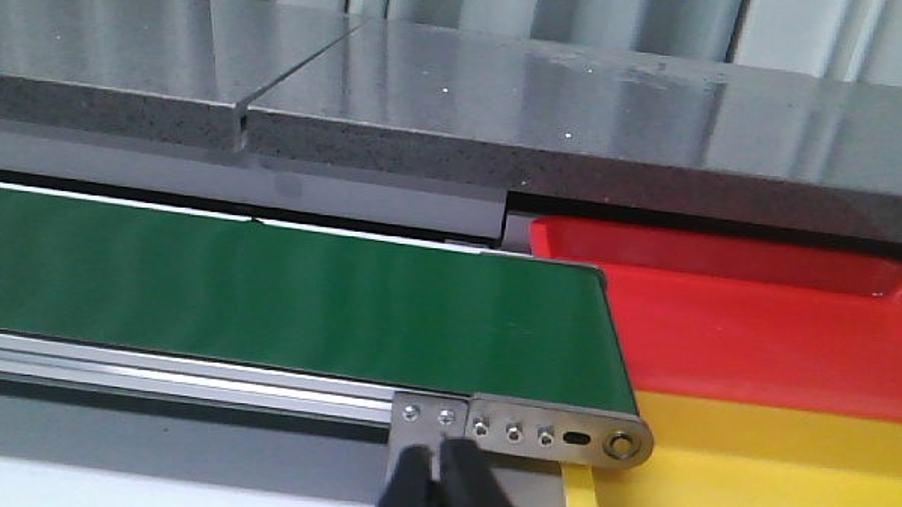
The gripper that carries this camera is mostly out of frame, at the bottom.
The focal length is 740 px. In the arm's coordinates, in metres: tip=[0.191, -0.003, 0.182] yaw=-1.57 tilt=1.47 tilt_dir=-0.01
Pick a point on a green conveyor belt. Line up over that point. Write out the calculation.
Green conveyor belt: pixel (56, 267)
Spot straight below the gripper: below the image
Offset right in the image ≈ -0.190 m
Offset up in the image ≈ 0.262 m
Image right, in the arm's axes = (cos(yaw), sin(yaw)) = (cos(-1.57), sin(-1.57)) = (0.001, -1.000)
Image up, in the arm's axes = (-sin(yaw), cos(yaw)) = (1.000, 0.001)
Move = offset right * image right + offset up * image up = -0.190 * (0.001, -1.000) + 0.262 * (1.000, 0.001) = (0.262, 0.190) m
New position = tip + move = (0.191, -0.003) + (0.262, 0.190) = (0.453, 0.187) m
Length of the move = sqrt(0.262^2 + 0.190^2) = 0.324 m
Already lined up (within 0.02 m)? 0.324 >= 0.02, so no
